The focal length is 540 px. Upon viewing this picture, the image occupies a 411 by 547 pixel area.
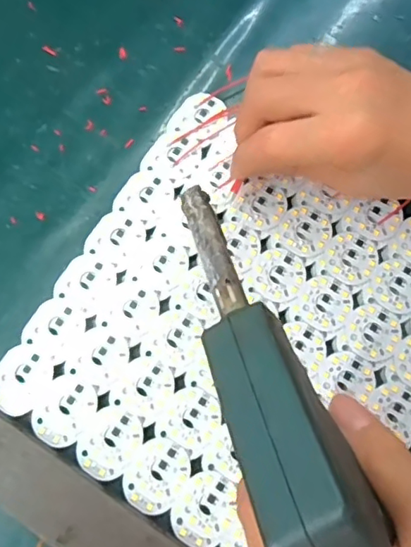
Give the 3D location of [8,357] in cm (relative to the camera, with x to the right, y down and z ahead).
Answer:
(-11.2, 4.6, 32.1)

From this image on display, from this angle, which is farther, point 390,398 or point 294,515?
point 390,398

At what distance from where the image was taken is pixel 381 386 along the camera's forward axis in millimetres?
304

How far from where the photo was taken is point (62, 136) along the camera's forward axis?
1.137 feet

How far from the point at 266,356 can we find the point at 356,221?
16.0cm

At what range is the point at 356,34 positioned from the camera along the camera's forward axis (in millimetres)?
344

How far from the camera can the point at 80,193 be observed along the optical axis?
341 mm

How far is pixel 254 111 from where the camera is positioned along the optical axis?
26.6 centimetres

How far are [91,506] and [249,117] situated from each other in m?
0.217

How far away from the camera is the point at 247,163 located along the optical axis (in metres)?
0.279

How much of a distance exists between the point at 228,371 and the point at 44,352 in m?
0.162

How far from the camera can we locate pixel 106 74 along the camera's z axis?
0.351 meters

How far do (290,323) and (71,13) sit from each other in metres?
0.257

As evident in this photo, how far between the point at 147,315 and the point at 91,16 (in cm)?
21.0

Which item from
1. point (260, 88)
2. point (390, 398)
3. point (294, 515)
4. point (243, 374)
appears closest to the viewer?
point (294, 515)

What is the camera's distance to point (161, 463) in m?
0.307

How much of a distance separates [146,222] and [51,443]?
132 millimetres

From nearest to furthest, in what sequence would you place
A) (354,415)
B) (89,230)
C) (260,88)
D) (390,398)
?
(354,415) → (260,88) → (390,398) → (89,230)

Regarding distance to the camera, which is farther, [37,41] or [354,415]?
[37,41]

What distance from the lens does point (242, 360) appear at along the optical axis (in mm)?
190

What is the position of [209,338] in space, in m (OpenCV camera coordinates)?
(0.002, 0.023, 0.203)

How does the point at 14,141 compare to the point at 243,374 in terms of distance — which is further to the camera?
the point at 14,141

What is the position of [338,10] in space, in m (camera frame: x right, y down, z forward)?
(0.091, -0.181, 0.347)
